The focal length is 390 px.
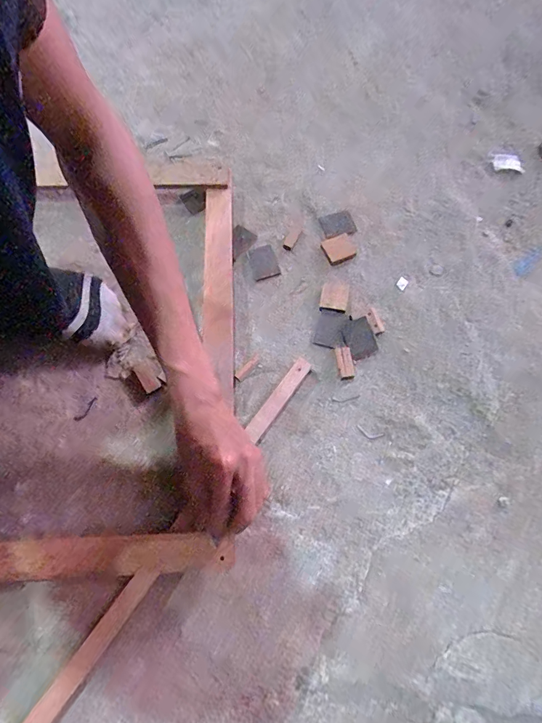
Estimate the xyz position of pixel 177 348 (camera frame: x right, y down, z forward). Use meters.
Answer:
(-0.089, -0.012, 0.372)

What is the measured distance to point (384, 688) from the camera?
1.227 ft

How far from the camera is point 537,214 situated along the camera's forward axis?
0.586 m

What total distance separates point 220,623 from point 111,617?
10.4 cm

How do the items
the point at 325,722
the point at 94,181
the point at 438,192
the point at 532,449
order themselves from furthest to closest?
the point at 438,192 > the point at 532,449 > the point at 325,722 > the point at 94,181

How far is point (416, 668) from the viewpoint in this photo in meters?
0.377

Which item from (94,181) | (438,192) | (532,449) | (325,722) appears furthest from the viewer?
(438,192)

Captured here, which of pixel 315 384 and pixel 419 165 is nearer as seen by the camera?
pixel 315 384

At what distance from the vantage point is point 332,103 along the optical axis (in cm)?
64.9

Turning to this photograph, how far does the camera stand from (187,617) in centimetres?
38.8

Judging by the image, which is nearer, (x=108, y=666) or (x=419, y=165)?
(x=108, y=666)

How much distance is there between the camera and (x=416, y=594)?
0.397 metres

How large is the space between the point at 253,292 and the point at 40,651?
441 millimetres

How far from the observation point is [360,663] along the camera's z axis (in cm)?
38.1

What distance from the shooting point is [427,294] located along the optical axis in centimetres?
52.3

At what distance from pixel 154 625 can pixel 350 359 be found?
352 mm

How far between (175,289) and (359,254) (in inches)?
10.90

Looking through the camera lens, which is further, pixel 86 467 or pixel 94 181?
pixel 86 467

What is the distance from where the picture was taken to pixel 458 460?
45.0 centimetres

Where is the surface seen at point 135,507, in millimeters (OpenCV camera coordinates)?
(-142, 153, 411)

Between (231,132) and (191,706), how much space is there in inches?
27.99

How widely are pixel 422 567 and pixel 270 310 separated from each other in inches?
13.39

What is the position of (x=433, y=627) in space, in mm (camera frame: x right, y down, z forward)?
(161, 264, 387)
